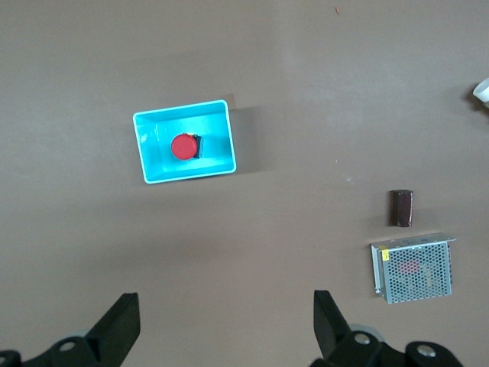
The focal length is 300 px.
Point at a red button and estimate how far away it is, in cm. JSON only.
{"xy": [184, 144], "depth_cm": 43.7}
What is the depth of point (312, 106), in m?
0.500
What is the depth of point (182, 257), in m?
0.545
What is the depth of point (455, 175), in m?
0.509
